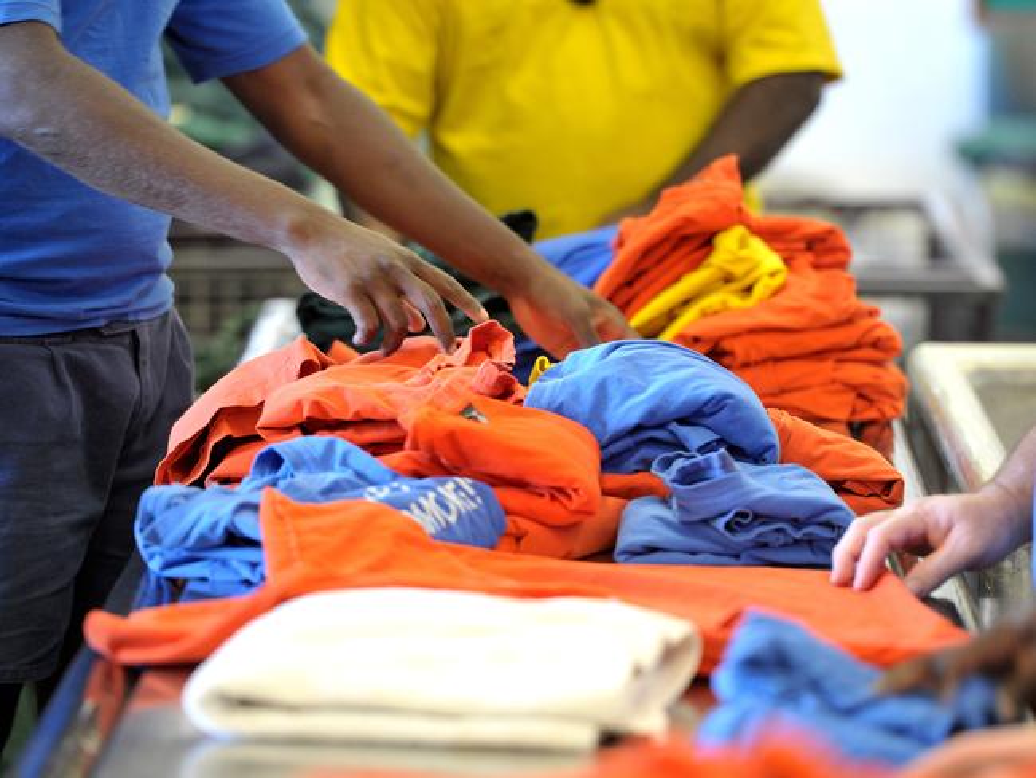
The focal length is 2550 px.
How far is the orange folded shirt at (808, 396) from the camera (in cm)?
231.0
